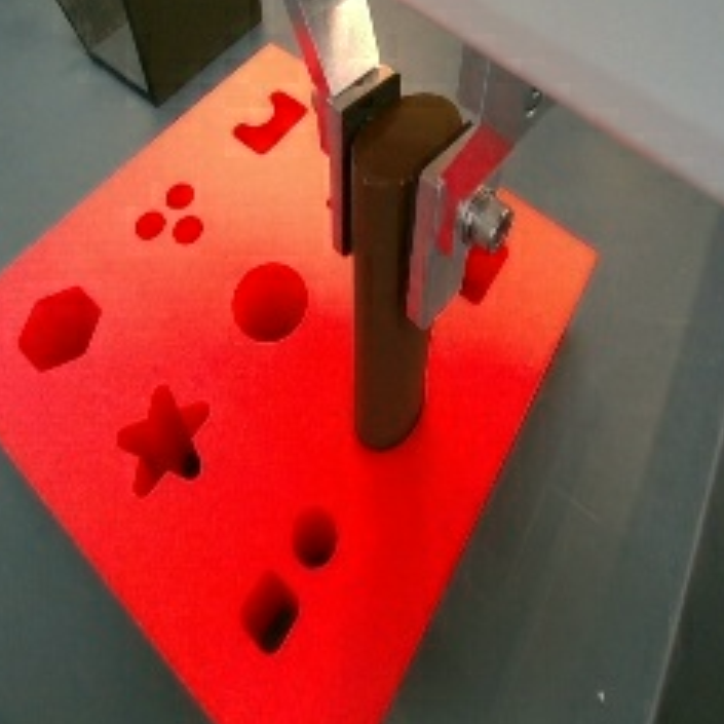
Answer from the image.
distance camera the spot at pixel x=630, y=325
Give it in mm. 292
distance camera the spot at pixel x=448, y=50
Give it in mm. 403
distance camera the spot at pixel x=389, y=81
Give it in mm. 133
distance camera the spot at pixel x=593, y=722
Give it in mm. 207
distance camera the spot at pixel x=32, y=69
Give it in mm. 375
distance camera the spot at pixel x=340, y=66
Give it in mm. 127
